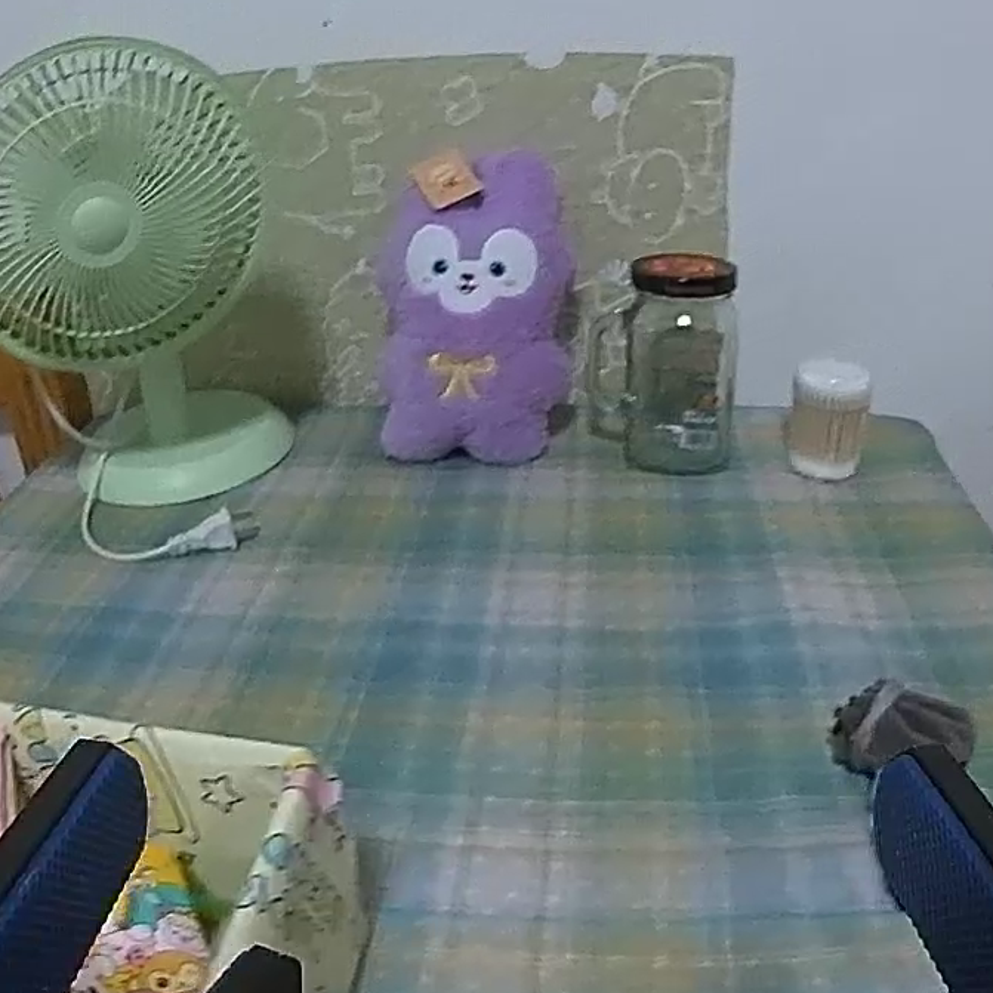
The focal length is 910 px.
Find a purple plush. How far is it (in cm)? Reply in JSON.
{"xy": [478, 280], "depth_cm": 61.2}
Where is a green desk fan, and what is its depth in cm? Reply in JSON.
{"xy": [99, 181], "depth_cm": 47.2}
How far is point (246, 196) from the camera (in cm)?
52.9
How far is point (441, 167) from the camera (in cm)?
63.1
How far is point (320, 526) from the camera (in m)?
0.580
